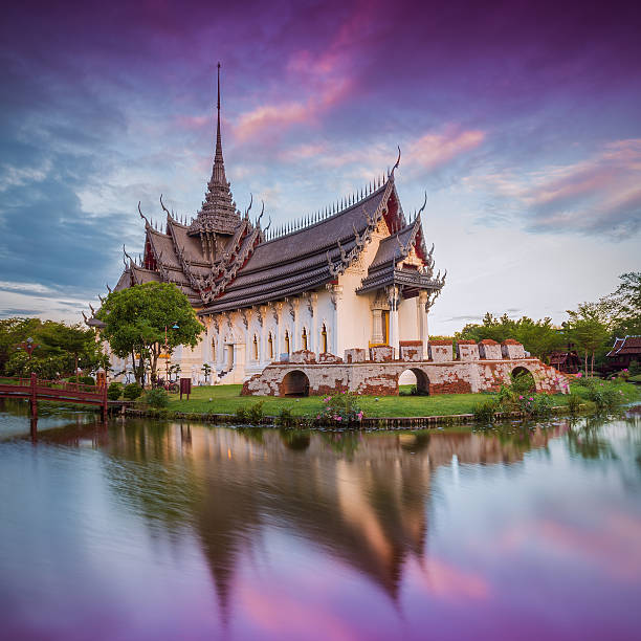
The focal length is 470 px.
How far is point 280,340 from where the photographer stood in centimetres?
2741

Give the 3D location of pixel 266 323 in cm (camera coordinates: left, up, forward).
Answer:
(333, -16, 2878)

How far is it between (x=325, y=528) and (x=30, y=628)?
3.08 metres

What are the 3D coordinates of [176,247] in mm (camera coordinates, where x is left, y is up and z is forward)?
(11284, 5704, 36562)

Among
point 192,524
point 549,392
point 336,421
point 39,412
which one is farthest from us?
point 39,412

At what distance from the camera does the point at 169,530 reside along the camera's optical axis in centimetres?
573

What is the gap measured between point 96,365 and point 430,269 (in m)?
24.8

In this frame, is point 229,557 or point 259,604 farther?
point 229,557

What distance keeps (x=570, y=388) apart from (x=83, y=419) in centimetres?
2032

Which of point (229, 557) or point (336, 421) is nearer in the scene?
point (229, 557)

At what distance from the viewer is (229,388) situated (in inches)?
1028

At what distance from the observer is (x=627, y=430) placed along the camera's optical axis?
1291cm

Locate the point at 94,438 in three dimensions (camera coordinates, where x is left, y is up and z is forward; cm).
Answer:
(655, -342, 1354)

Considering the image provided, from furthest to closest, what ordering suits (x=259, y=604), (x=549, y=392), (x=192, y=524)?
1. (x=549, y=392)
2. (x=192, y=524)
3. (x=259, y=604)

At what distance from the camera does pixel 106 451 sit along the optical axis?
11.3 m

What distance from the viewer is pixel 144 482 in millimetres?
8266

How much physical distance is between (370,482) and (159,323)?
16.0 meters

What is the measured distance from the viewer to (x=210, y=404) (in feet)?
57.4

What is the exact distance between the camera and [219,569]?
4562 millimetres

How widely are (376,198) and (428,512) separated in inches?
857

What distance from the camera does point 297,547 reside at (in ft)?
16.7

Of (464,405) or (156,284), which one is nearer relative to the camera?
(464,405)

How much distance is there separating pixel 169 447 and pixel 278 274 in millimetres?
18039
